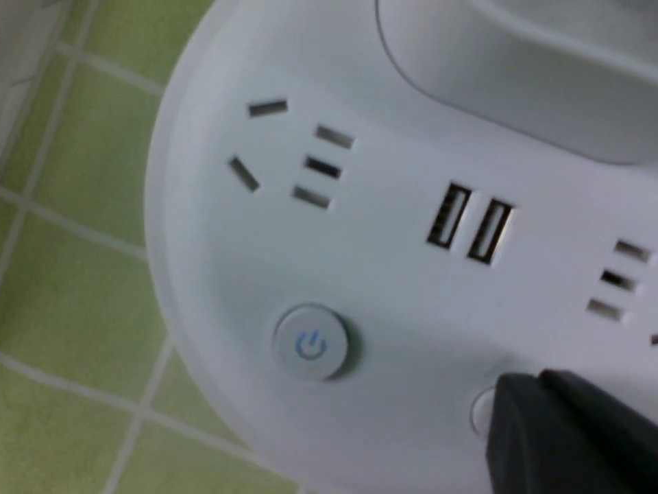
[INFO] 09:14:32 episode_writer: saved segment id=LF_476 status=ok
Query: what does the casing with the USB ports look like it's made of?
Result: white plastic
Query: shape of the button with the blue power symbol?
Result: round
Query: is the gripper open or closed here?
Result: can't tell, only a dark part shows at the bottom right
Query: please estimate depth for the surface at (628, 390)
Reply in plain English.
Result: Along the camera's viewing axis, the surface at (628, 390) is 14.2 centimetres out.
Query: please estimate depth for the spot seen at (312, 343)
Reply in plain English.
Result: The depth at the spot seen at (312, 343) is 13.6 centimetres.
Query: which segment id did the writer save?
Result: LF_476
